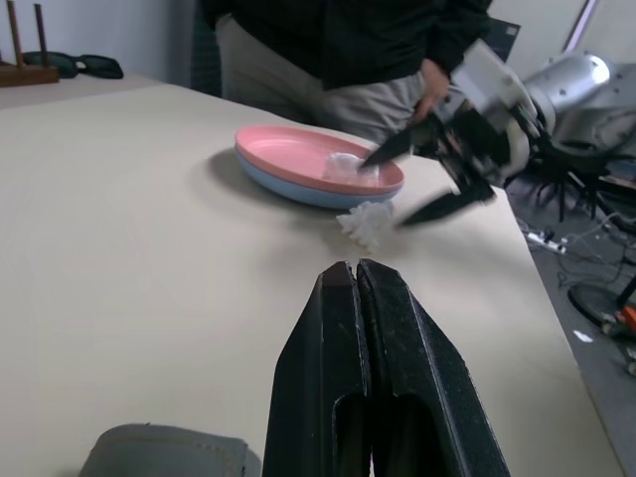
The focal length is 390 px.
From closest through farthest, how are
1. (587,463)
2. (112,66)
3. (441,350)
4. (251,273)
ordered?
(441,350) → (587,463) → (251,273) → (112,66)

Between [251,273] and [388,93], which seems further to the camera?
[388,93]

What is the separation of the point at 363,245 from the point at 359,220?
0.023m

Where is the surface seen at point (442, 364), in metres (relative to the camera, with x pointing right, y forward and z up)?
(0.020, 0.065, -0.021)

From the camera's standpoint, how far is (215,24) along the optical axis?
805 millimetres

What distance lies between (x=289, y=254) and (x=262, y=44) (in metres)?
0.631

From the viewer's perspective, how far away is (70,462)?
0.477 ft

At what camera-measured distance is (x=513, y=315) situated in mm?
307

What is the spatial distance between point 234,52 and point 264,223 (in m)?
0.608

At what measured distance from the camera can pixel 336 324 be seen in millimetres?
69

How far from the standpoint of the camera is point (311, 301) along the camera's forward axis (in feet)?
0.254

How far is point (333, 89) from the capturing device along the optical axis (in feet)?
2.581

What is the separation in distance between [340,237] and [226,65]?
0.639 metres

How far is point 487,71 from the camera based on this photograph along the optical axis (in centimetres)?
27.7

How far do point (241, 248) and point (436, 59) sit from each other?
683mm

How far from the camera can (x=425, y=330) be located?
0.070m

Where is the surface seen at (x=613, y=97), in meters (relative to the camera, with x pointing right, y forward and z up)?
(0.227, 0.299, 0.111)

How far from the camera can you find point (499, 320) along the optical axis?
0.297m

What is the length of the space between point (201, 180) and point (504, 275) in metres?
0.300

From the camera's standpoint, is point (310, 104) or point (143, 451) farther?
point (310, 104)

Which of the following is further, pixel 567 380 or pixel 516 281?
pixel 516 281

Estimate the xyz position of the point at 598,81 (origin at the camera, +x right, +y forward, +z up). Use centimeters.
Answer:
(21.9, 30.4, 12.5)

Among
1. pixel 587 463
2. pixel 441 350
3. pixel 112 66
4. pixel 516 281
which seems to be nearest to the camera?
pixel 441 350
